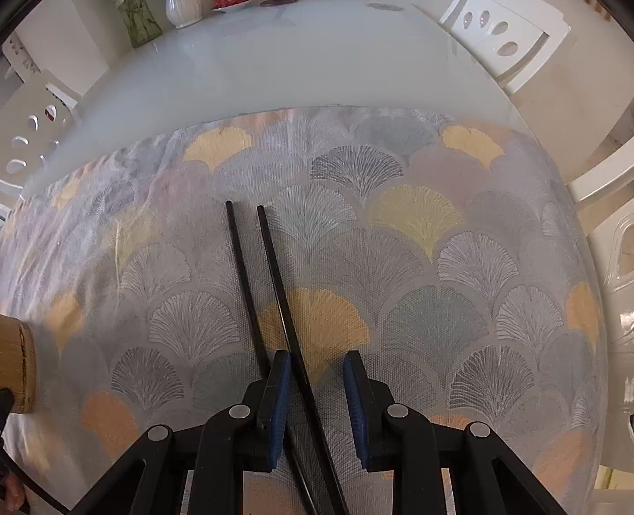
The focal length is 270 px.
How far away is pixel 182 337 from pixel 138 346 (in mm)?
34

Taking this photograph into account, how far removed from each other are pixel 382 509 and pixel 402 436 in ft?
0.277

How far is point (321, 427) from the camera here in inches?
4.32

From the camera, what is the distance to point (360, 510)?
0.089 m

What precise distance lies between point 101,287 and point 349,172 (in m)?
0.188

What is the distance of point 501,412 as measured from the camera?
10.2 cm

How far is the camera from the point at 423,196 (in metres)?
0.156

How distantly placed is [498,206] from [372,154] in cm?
9.2

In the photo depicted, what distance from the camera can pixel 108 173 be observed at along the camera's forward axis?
192mm

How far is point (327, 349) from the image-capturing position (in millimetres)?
126

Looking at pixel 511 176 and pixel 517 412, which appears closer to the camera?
pixel 517 412

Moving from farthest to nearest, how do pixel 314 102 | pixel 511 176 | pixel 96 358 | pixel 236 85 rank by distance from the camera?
pixel 236 85, pixel 314 102, pixel 511 176, pixel 96 358

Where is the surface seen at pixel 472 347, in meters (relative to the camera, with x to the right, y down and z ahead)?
(0.082, 0.044, 0.119)

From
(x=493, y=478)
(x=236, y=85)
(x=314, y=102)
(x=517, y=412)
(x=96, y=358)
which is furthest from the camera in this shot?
(x=236, y=85)

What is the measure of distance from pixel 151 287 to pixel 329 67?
270 mm

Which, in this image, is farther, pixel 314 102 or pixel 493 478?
pixel 314 102

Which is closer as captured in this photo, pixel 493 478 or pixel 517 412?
pixel 493 478

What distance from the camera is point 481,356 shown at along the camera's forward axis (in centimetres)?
11.7

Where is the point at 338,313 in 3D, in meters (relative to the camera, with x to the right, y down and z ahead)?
(0.011, 0.028, 0.132)

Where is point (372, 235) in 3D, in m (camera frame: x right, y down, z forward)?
(0.030, -0.012, 0.147)

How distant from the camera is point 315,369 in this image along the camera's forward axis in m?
0.122

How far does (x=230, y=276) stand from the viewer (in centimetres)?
14.4

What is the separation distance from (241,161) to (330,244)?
0.089 m
